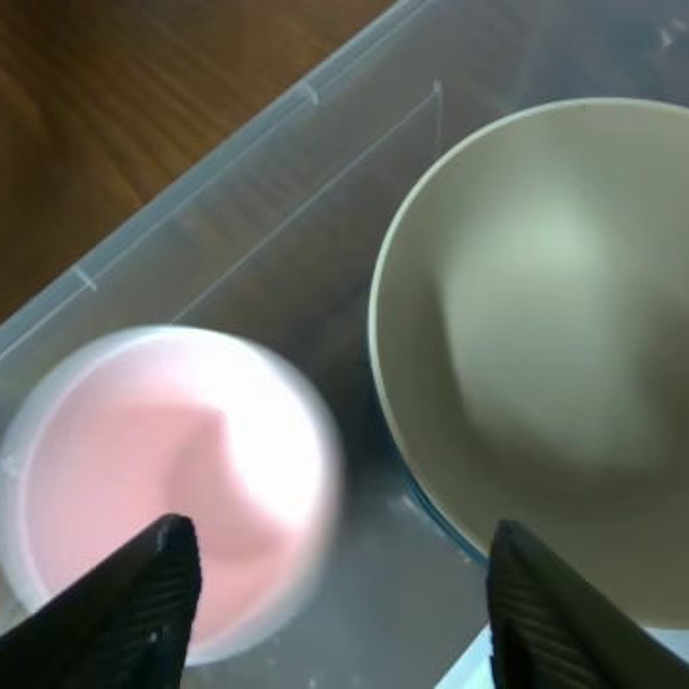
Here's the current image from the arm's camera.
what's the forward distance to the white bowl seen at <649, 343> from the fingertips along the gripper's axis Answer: 162 mm.
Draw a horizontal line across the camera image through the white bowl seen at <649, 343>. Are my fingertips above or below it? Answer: Below.
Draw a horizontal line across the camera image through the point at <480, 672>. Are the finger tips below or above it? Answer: Above.
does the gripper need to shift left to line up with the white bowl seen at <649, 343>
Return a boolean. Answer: false
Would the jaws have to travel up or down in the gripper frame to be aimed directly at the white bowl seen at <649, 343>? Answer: Down.
